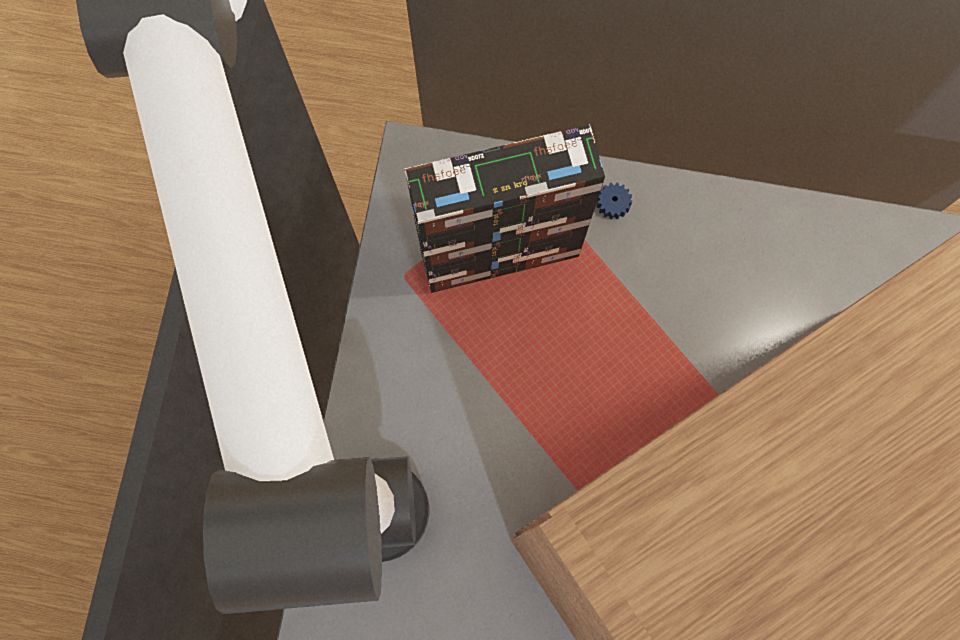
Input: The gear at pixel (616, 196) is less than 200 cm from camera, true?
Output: yes
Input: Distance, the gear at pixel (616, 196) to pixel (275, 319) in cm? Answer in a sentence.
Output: Between the gear at pixel (616, 196) and pixel (275, 319), the distance is 68.8 cm.
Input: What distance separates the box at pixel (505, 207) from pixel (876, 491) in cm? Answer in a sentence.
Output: A straight line from the box at pixel (505, 207) to pixel (876, 491) would be 50.3 cm long.
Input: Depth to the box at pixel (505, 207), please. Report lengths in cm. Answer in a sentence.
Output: The box at pixel (505, 207) is at a depth of 101.4 cm.
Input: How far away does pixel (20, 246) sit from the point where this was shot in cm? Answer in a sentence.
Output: In camera coordinates, pixel (20, 246) has a depth of 201.2 cm.
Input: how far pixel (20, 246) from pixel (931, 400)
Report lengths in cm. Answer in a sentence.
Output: Taking depth into account, pixel (20, 246) and pixel (931, 400) are 182.6 cm apart.
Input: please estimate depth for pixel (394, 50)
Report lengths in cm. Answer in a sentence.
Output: Pixel (394, 50) lies at roughly 210.3 cm from the camera.
